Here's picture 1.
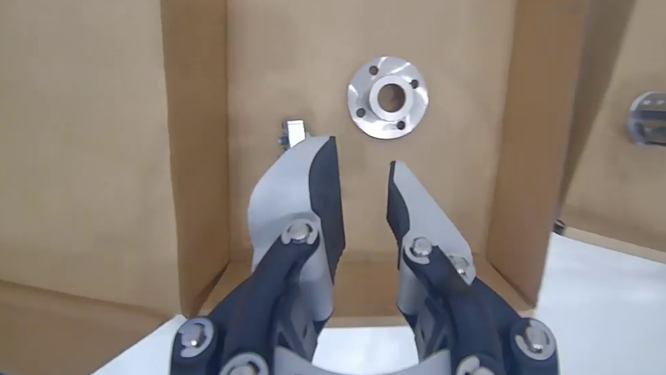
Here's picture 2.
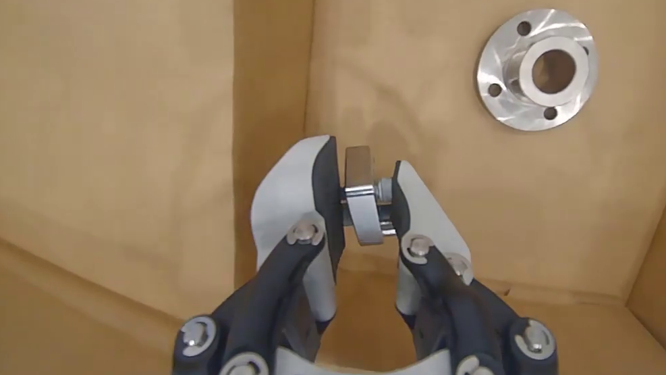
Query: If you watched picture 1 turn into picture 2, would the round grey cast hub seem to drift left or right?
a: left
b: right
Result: b: right
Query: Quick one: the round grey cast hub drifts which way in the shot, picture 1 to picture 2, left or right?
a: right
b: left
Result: a: right
